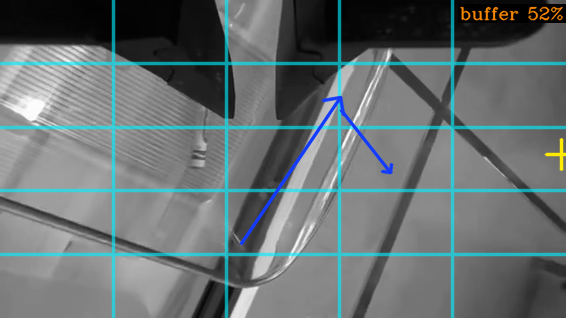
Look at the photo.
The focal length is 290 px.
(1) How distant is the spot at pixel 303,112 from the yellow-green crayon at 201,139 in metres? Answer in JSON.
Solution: {"estimate_m": 0.08}
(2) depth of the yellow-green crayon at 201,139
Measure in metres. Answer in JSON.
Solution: {"estimate_m": 0.21}
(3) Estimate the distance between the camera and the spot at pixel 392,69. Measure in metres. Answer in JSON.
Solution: {"estimate_m": 1.39}
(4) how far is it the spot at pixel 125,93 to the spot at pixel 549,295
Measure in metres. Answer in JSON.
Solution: {"estimate_m": 3.08}
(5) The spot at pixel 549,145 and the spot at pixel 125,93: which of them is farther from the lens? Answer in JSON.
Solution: {"estimate": "spot at pixel 549,145"}
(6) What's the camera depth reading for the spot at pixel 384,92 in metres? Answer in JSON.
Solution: {"estimate_m": 1.37}
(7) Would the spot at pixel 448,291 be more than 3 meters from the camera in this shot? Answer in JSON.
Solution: {"estimate": false}
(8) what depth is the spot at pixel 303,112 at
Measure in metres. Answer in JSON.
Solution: {"estimate_m": 0.23}
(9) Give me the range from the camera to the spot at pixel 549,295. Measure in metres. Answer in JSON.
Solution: {"estimate_m": 2.14}
